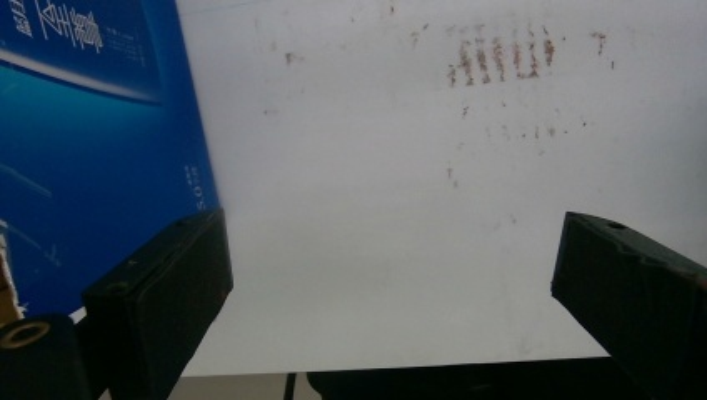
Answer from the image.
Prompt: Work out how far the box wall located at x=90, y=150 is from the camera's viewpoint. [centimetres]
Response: About 16.8 cm.

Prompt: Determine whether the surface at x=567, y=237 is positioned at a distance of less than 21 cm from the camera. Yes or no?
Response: Yes.

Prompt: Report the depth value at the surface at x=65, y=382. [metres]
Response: About 0.053 m.

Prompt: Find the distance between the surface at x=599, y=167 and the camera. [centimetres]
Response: About 25.9 cm.

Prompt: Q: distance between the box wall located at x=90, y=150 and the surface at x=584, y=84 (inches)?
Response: About 11.8 in.

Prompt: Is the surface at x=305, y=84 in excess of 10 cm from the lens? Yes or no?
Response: Yes.

